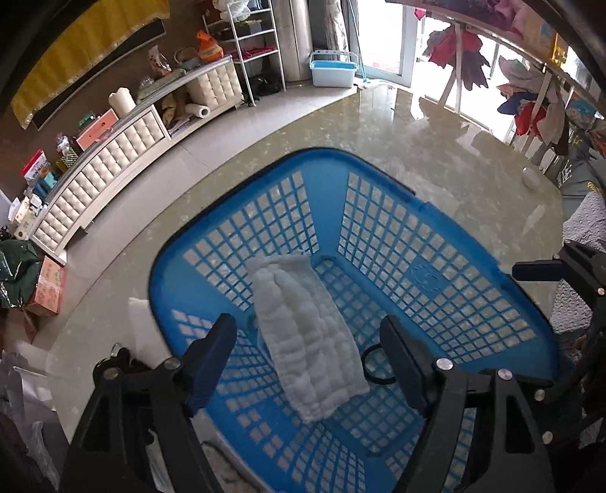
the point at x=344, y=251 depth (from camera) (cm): 25.1
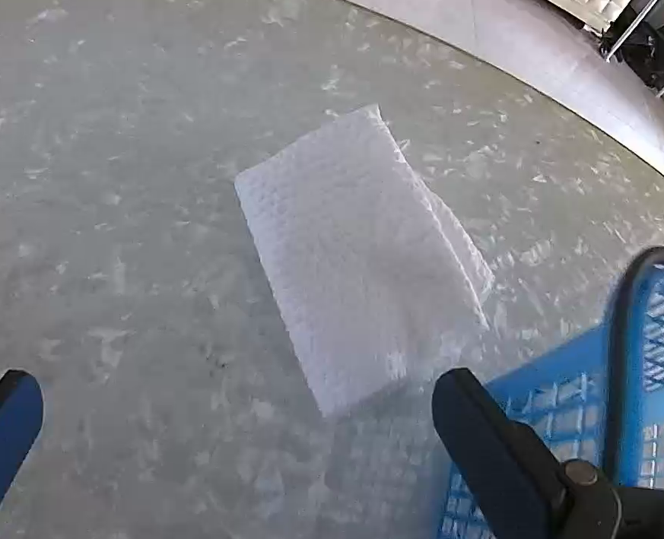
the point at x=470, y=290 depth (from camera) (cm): 18.6
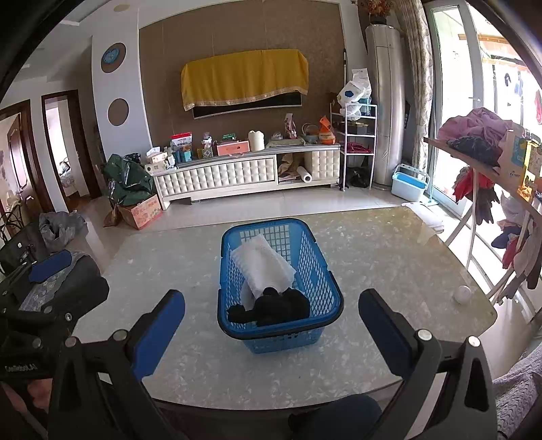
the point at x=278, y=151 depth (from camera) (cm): 160.8
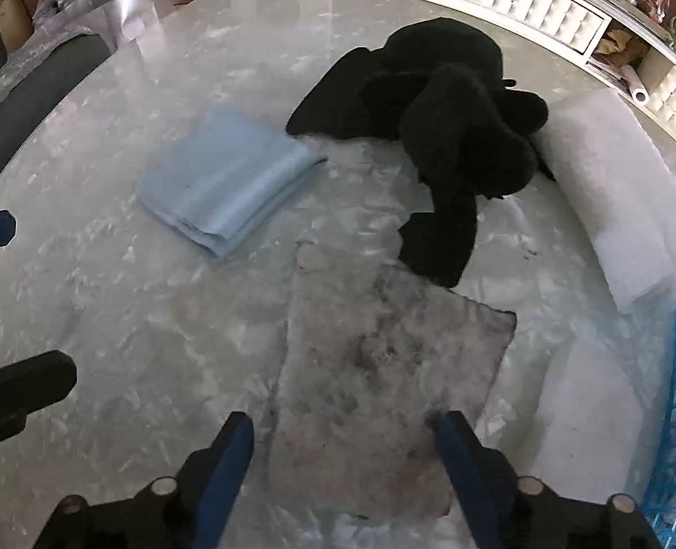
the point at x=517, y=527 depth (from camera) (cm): 5.2
